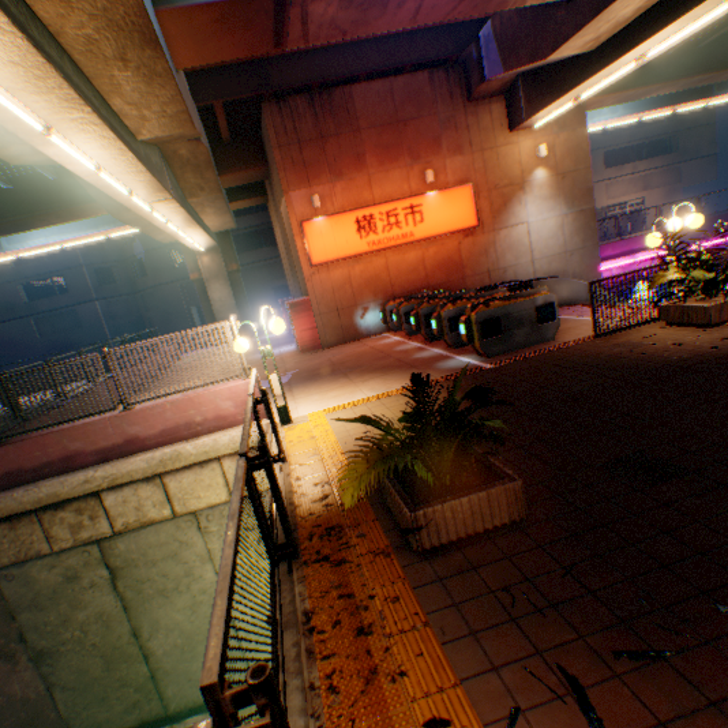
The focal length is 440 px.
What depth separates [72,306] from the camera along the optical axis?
3650 cm

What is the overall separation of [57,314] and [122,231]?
19.0 m

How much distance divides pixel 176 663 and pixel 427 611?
892 centimetres

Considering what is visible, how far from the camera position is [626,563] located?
325 cm

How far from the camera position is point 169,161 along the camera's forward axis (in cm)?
1475

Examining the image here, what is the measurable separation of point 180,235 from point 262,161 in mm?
5444

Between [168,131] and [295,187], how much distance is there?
5.82m

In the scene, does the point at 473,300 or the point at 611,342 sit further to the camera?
the point at 473,300

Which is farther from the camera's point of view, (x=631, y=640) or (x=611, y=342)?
(x=611, y=342)

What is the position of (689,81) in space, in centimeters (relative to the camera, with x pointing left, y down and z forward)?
(-1589, -1385, 2310)

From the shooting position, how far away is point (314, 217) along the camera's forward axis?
1626 cm

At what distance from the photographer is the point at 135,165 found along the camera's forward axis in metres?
10.5

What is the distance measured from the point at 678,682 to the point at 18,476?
10157mm

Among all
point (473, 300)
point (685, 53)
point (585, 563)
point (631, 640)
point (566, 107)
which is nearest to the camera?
point (631, 640)

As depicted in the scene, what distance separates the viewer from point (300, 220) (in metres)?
16.2

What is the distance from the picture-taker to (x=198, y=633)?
9119mm

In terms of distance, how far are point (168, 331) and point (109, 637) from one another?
33.8m

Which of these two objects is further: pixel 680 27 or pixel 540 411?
pixel 680 27

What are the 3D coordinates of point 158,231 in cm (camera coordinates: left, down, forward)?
(1037, -665, 2167)

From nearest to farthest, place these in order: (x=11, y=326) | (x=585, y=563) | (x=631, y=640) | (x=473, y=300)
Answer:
(x=631, y=640) < (x=585, y=563) < (x=473, y=300) < (x=11, y=326)

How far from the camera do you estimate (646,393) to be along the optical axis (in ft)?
20.3

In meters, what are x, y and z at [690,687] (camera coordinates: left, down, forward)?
(-1.71, 1.71, 2.32)

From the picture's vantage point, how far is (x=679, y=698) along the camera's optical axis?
2281 mm
